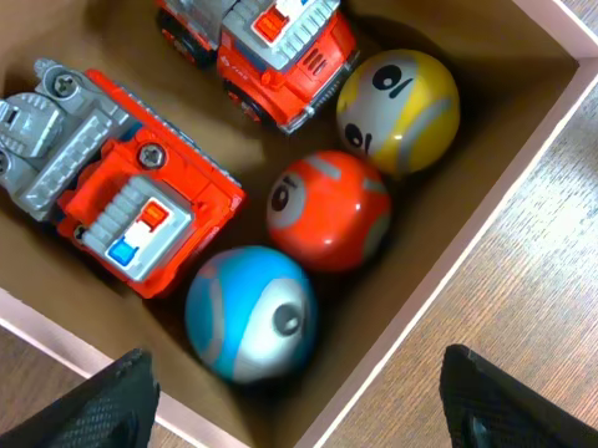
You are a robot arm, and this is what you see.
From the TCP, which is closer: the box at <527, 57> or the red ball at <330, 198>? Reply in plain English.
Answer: If you compare the box at <527, 57> and the red ball at <330, 198>, the one nearest the gripper jaws is the red ball.
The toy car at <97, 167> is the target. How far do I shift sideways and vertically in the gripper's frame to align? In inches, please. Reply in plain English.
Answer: The in-plane displacement from the gripper axis to the toy car at <97, 167> amounts to 3.0 inches to the left and 1.0 inches up.
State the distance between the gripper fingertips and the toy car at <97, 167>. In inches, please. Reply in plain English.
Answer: Distance from the fingertips to the toy car at <97, 167>: 4.3 inches.
